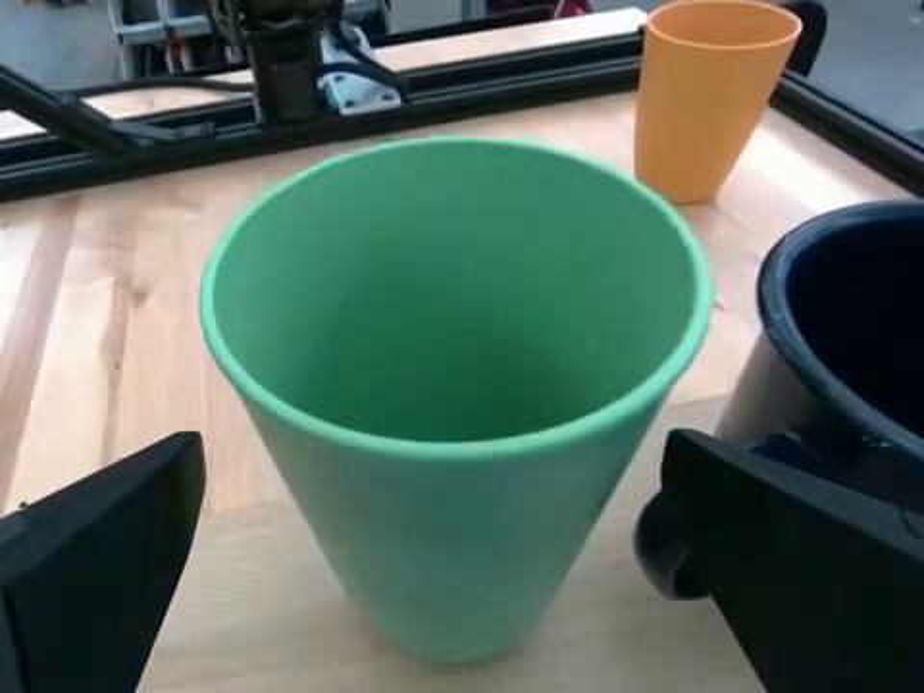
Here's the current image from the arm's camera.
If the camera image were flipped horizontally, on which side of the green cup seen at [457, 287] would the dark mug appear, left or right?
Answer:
left
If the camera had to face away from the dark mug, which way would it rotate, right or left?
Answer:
left
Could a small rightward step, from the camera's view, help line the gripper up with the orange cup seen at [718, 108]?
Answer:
yes
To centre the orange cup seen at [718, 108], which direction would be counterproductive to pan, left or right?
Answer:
left
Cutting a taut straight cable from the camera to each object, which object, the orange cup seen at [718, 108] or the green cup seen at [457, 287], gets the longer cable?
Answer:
the orange cup
